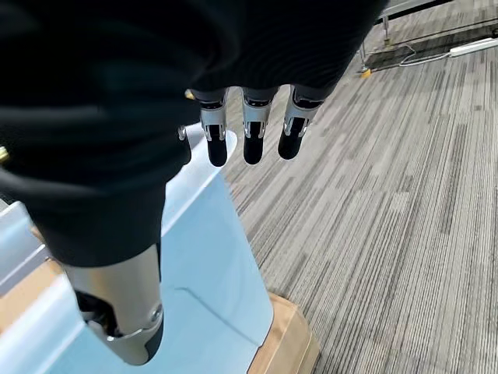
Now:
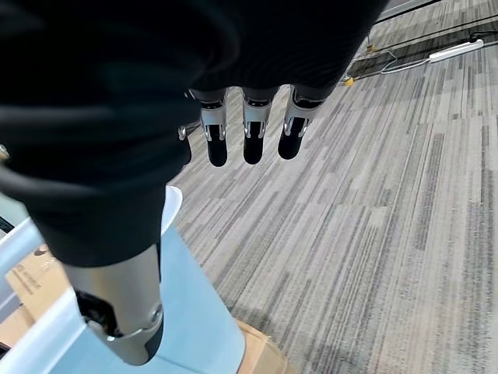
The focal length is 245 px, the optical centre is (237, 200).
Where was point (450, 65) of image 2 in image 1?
[472, 60]
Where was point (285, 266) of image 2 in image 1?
[303, 248]
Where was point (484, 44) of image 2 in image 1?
out of view
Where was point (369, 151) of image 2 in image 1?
[389, 139]
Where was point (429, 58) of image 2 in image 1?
[449, 52]
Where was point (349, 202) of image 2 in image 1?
[369, 188]
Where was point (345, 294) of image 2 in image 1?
[367, 275]
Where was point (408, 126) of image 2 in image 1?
[429, 116]
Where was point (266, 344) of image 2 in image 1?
[296, 312]
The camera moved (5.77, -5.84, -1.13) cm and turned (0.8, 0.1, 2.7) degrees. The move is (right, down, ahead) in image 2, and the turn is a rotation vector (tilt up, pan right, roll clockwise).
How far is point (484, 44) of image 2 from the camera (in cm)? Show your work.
Same point in image 1: out of view, so can't triangulate
Estimated depth: about 123.6 cm
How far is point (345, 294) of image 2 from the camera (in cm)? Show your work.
Same point in image 1: (367, 275)
Lens distortion: small
Corrected for the turn = (367, 275) rotated by (-0.8, -0.1, -2.7) degrees = (370, 272)
Parallax in x = 370 - 345 = 25 px
Pixels from centre = 370 - 237 = 133 px
Depth = (focal length * move right - pixels from centre * move ahead) / parallax = (245 * 5.77 - 133 * (-1.13)) / 25 = (1413.65 - (-150.29)) / 25 = 1563.94 / 25 = 62.6 cm
